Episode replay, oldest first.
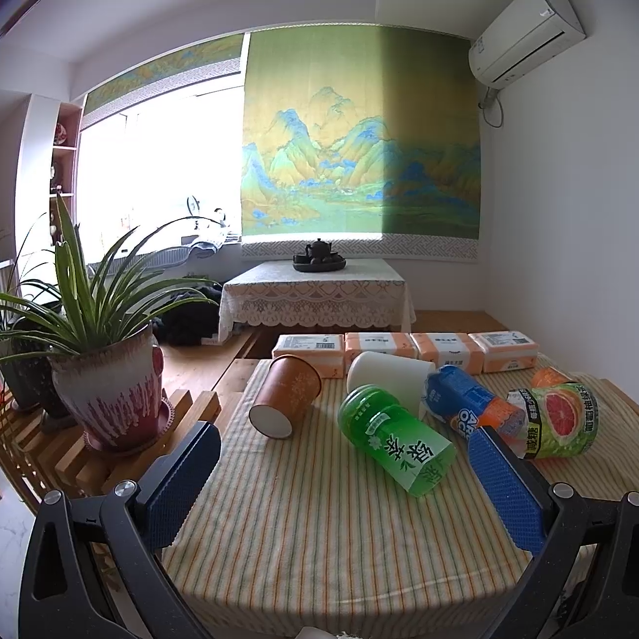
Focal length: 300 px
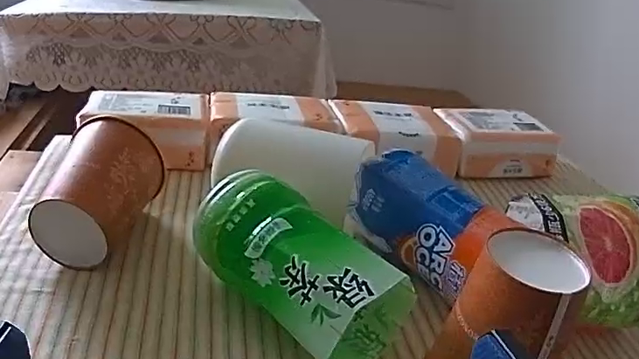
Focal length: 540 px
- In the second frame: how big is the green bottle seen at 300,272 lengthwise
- 12.9 centimeters.
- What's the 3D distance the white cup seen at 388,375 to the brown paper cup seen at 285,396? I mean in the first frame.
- 12.2 centimeters.
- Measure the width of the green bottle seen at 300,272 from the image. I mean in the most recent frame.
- 5.7 centimeters.
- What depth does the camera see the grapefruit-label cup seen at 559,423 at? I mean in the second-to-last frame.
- 24.3 centimeters.
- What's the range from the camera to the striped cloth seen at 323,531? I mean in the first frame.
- 21.9 centimeters.
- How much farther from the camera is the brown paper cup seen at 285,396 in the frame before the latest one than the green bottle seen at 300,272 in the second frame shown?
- 7.5 centimeters.
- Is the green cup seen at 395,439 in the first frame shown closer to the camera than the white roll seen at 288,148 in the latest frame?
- Yep.
